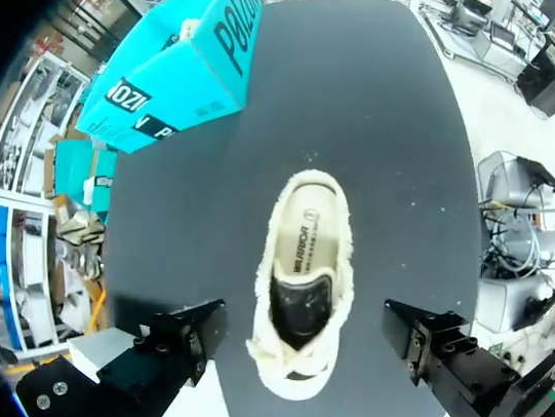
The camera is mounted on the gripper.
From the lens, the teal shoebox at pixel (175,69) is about 201 millimetres away.
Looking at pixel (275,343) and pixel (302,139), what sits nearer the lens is pixel (275,343).
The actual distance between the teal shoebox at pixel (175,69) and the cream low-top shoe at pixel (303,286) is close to 276 millimetres.
